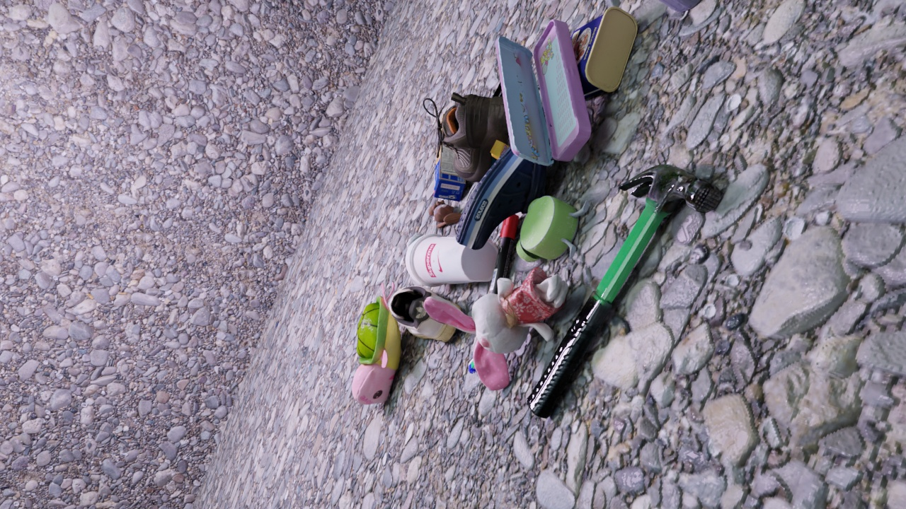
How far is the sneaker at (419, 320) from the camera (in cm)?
114.5
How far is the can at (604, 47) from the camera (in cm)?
92.8
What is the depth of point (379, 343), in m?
1.196
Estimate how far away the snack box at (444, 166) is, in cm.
132.2
